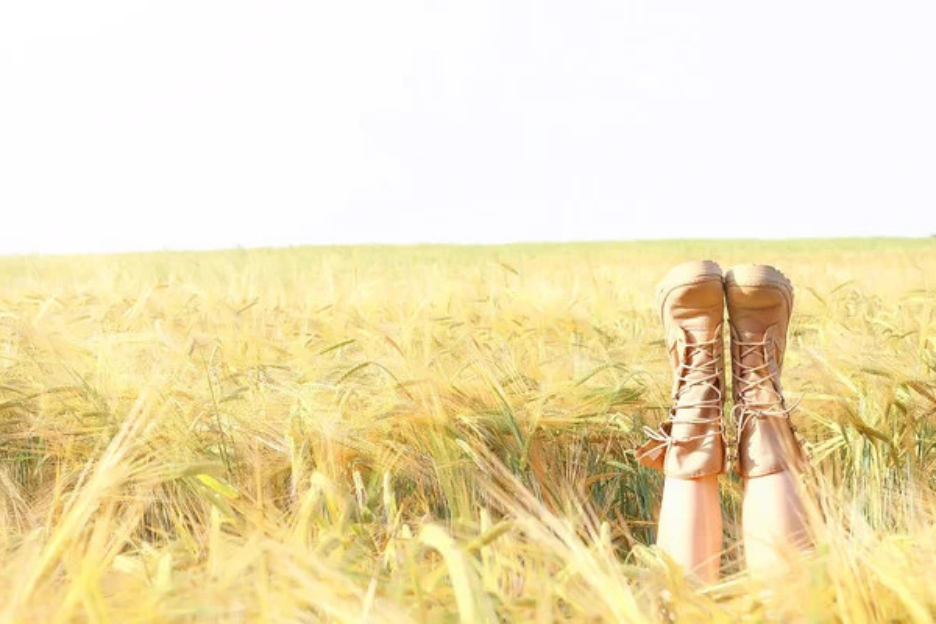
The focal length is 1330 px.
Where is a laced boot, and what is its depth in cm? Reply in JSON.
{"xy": [691, 375], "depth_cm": 192.6}
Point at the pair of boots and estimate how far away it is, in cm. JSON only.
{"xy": [707, 373], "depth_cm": 192.4}
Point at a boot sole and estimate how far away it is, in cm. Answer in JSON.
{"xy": [688, 276], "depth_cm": 194.3}
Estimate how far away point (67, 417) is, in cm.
195.0
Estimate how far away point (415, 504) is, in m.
1.801
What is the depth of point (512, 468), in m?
1.826
